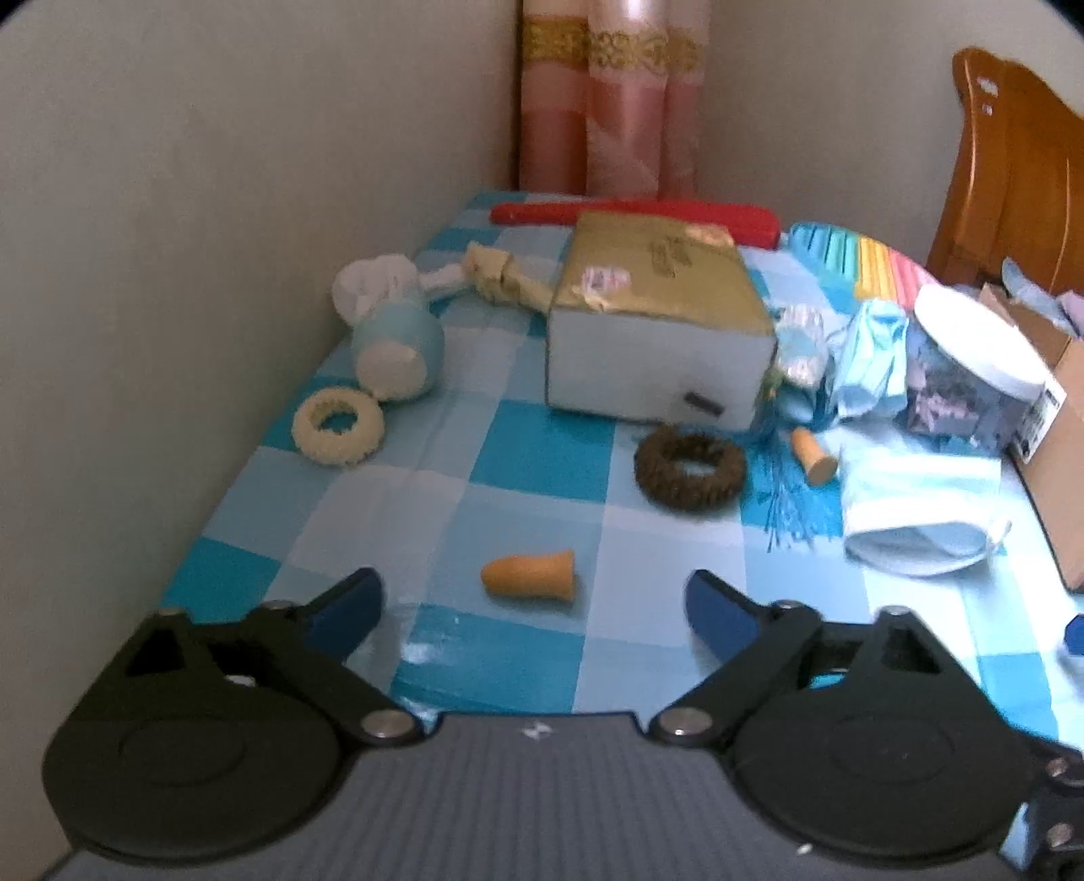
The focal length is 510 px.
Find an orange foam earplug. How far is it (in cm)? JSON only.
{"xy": [529, 576], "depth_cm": 16.1}
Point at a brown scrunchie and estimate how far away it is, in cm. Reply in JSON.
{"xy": [688, 470], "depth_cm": 20.8}
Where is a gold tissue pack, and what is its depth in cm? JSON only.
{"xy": [656, 319], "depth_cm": 19.2}
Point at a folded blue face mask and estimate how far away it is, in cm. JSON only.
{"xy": [920, 509], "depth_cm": 16.1}
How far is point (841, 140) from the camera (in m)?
0.844
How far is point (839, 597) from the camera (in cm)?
16.5
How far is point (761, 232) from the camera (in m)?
0.416
